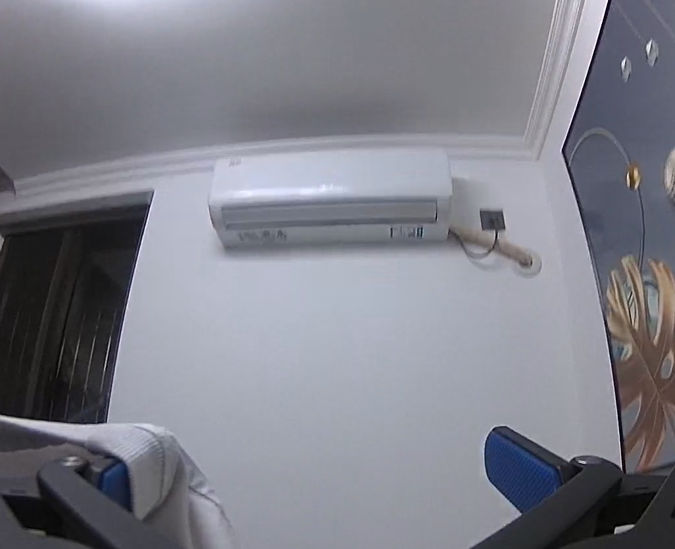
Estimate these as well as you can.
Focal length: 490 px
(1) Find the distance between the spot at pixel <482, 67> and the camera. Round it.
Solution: About 1.4 metres.
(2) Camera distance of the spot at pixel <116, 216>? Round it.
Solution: About 1.9 metres.
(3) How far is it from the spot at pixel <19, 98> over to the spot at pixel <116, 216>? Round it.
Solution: About 0.7 metres.
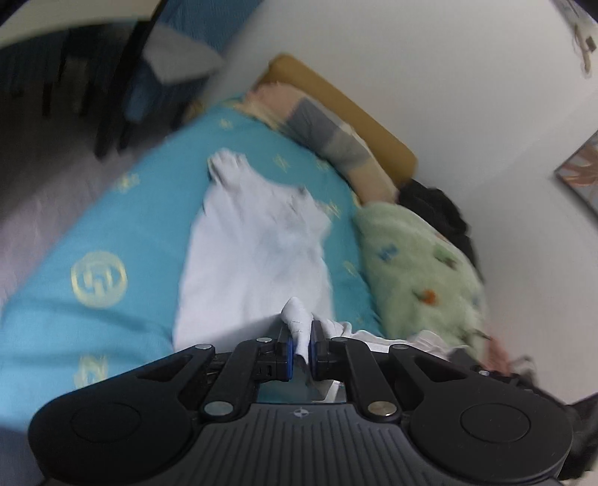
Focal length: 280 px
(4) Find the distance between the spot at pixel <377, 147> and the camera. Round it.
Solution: About 1.1 metres.
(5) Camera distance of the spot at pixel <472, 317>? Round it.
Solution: About 0.6 metres.
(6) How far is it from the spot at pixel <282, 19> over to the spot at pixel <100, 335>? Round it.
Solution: About 1.4 metres.
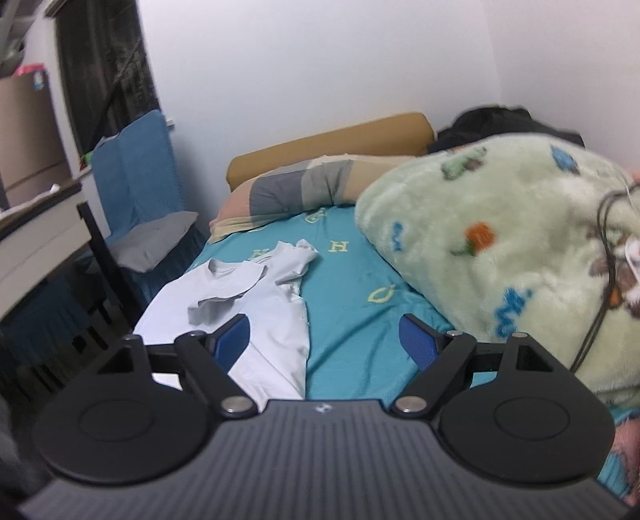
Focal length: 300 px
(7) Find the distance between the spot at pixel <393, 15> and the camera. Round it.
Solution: About 0.8 metres.
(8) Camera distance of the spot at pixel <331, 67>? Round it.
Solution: About 1.0 metres.
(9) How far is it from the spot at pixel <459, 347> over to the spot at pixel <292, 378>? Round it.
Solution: About 0.3 metres.
